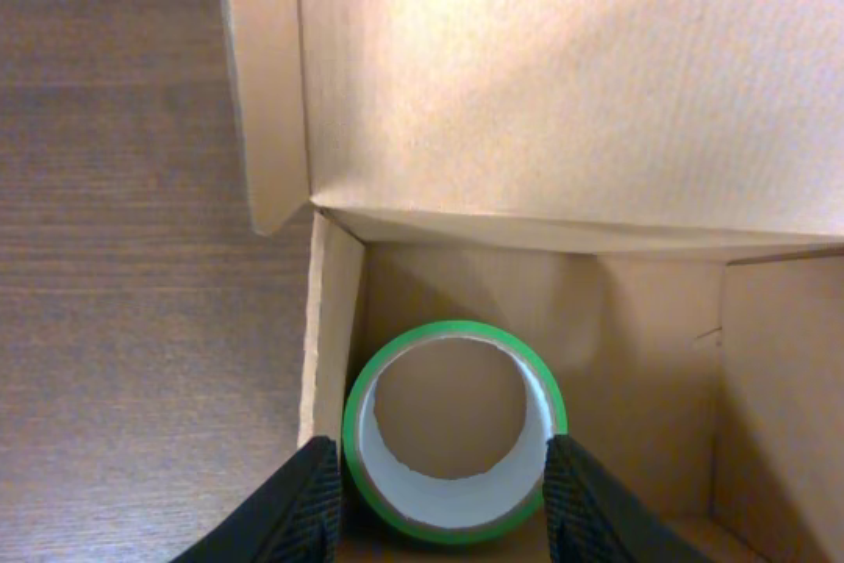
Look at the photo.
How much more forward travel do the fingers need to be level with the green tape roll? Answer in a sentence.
Moving straight along its axis, the tool tip reaches the level of the green tape roll after 0.080 m.

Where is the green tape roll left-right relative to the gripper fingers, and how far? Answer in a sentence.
The sideways correction needed to align the end effector with the green tape roll is 0.001 m to the right.

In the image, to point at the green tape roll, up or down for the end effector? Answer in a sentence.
Judging by the wrist camera, the tool tip reaches alignment with the green tape roll by moving down.

